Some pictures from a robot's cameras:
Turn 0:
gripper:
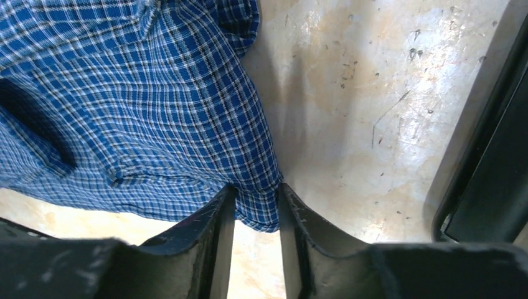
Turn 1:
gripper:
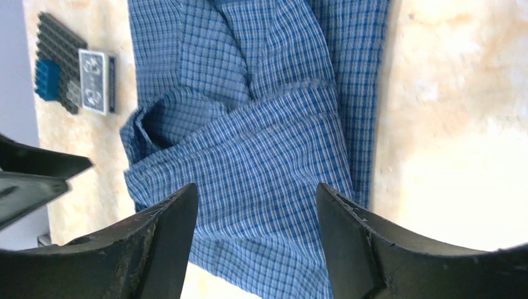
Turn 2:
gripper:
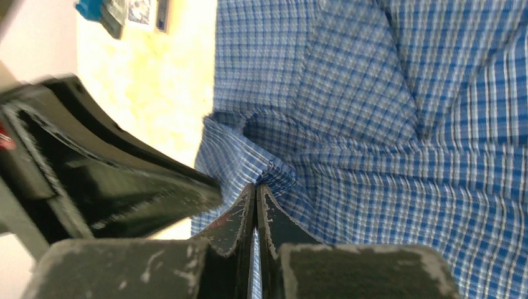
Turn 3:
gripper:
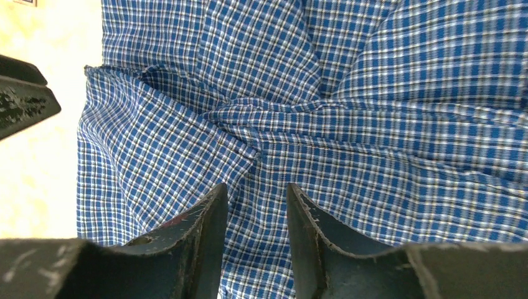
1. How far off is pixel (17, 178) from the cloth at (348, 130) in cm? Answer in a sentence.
The cloth at (348, 130) and pixel (17, 178) sit about 38.3cm from each other.
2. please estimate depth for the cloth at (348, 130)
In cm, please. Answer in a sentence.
The distance from the camera to the cloth at (348, 130) comes out to 14.8cm.
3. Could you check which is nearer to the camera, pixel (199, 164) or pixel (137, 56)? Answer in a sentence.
Of pixel (199, 164) and pixel (137, 56), the one in front from the camera's view is pixel (199, 164).
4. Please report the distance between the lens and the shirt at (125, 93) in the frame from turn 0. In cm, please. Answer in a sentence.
As far as I can tell, the shirt at (125, 93) in the frame from turn 0 is 14.0cm from the camera.
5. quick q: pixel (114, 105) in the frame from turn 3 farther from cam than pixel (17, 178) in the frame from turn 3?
No
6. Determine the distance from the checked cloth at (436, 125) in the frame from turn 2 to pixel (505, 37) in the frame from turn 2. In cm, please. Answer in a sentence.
The distance from the checked cloth at (436, 125) in the frame from turn 2 to pixel (505, 37) in the frame from turn 2 is 5.0cm.
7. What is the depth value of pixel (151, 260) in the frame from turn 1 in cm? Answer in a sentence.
From the lens, pixel (151, 260) in the frame from turn 1 is about 8.4cm away.
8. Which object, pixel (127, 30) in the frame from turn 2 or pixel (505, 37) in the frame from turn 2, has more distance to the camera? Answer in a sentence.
Between pixel (127, 30) in the frame from turn 2 and pixel (505, 37) in the frame from turn 2, the more distant from the lens is pixel (127, 30) in the frame from turn 2.
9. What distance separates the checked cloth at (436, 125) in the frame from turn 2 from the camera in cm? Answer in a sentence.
The depth of the checked cloth at (436, 125) in the frame from turn 2 is 15.0cm.
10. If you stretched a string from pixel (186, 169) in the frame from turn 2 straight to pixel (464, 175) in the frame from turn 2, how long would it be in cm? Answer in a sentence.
The distance from pixel (186, 169) in the frame from turn 2 to pixel (464, 175) in the frame from turn 2 is 16.4cm.
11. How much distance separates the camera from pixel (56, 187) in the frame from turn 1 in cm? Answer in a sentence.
The range from the camera to pixel (56, 187) in the frame from turn 1 is 22.8cm.
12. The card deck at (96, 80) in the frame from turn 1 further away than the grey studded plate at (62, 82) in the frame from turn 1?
No
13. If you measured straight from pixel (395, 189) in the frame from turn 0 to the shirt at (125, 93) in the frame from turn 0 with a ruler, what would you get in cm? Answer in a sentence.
Between pixel (395, 189) in the frame from turn 0 and the shirt at (125, 93) in the frame from turn 0, the distance is 14.9cm.
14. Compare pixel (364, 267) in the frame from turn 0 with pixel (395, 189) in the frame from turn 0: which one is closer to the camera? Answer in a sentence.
Weighing pixel (364, 267) in the frame from turn 0 against pixel (395, 189) in the frame from turn 0 for camera distance, the nearer is pixel (364, 267) in the frame from turn 0.
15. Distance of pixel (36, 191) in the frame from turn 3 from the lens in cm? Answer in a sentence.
Looking through the camera, pixel (36, 191) in the frame from turn 3 is about 30.8cm away.
